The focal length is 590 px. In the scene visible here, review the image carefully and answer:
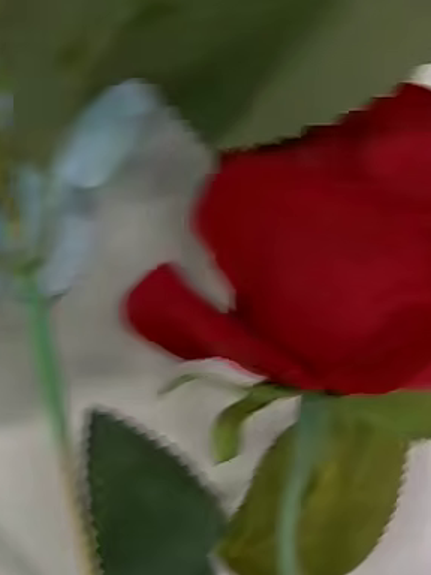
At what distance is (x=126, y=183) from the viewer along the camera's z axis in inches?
6.91

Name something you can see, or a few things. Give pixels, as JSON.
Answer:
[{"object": "red rose", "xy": [377, 243]}]

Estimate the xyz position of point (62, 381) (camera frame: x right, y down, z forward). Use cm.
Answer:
(-4.9, 3.0, 18.7)

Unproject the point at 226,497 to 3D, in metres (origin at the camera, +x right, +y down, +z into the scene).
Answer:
(0.004, 0.067, 0.184)

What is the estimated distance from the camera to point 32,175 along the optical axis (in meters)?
0.17

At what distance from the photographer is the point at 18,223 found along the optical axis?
17.7 centimetres

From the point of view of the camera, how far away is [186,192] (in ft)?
0.57

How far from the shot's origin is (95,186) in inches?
6.97

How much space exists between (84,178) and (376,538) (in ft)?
0.43

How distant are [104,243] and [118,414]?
0.177 feet

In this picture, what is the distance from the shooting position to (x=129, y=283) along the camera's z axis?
0.18 metres

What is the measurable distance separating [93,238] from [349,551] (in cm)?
11.6

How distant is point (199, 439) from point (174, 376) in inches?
0.86

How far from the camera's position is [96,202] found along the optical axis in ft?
0.58

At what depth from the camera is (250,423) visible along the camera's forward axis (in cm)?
17.9
